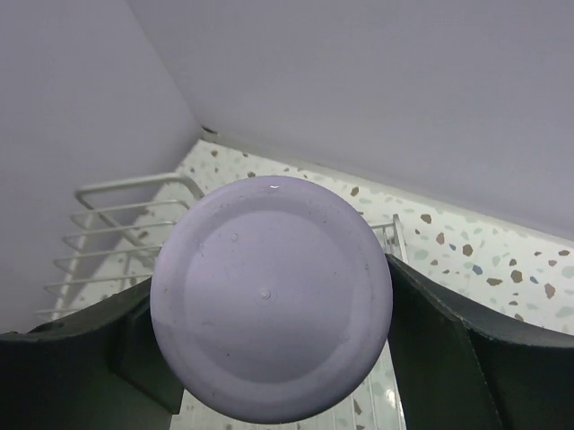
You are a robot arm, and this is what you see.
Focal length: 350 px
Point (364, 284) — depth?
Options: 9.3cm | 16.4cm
9.3cm
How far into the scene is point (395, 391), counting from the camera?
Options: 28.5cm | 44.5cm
44.5cm
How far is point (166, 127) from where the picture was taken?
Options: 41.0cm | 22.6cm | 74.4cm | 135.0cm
74.4cm
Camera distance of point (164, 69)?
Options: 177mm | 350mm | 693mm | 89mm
693mm
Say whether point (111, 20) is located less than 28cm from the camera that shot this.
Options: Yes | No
No
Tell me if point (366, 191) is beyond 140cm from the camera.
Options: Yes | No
No
